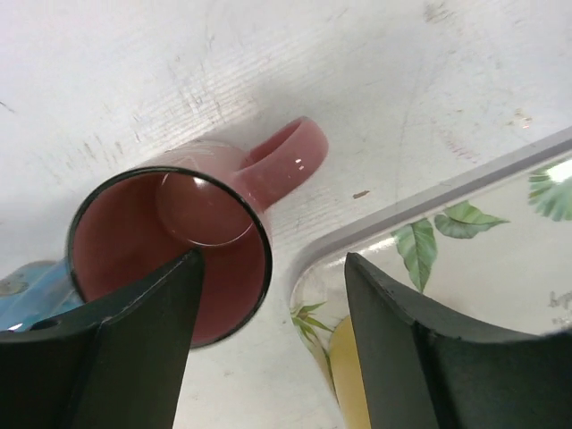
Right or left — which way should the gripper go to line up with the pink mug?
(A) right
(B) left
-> (B)
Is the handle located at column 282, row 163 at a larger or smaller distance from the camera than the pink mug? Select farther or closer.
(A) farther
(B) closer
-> (B)
